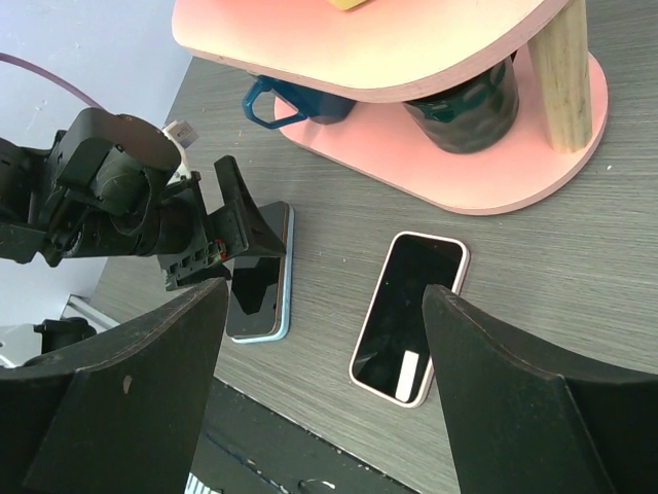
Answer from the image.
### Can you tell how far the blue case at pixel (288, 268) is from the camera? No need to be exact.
46 cm.

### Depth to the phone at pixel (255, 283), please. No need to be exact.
47 cm.

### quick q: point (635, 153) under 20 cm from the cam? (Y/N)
N.

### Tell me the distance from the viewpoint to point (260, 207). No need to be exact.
50 cm.

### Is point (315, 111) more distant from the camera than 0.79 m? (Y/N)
N.

